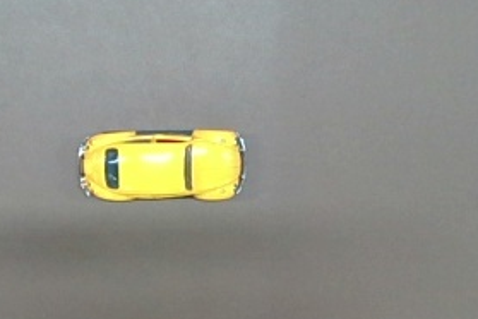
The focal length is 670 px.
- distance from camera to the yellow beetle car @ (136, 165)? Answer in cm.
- 42.2cm
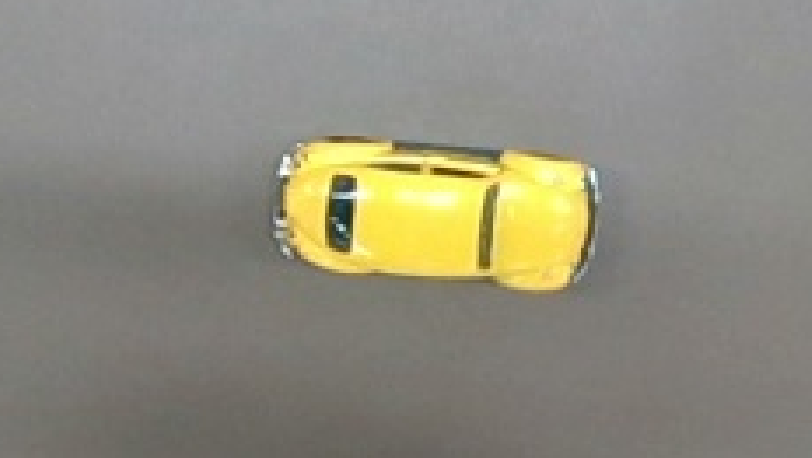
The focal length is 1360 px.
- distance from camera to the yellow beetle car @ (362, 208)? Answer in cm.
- 44.1cm
